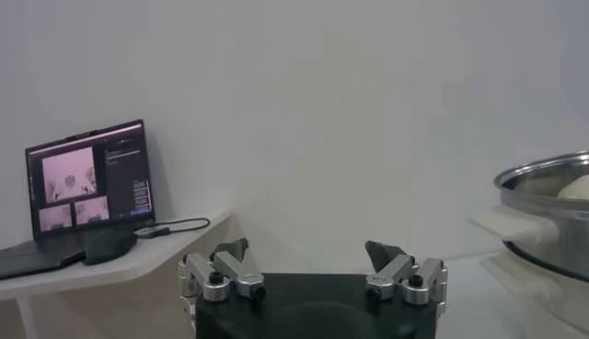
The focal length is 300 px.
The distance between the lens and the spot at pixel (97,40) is 80 centimeters.
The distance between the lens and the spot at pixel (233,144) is 74 centimeters.
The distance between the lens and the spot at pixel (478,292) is 52 centimeters.
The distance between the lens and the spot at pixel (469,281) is 56 centimeters.
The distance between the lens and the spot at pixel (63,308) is 87 centimeters.
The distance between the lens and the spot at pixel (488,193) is 64 centimeters.
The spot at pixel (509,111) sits 62 centimeters from the camera.
